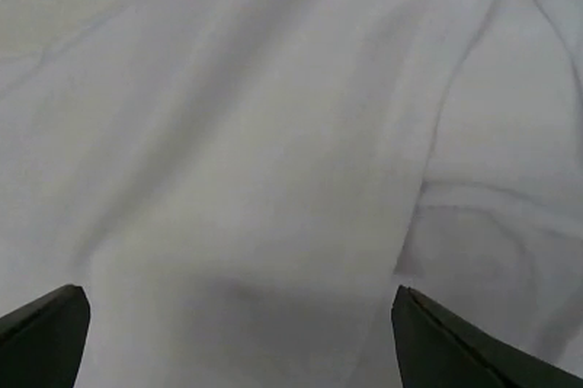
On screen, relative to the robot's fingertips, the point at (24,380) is lower.
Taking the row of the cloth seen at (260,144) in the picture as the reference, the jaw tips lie below it.
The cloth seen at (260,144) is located 9.1 centimeters from the end effector's fingertips.
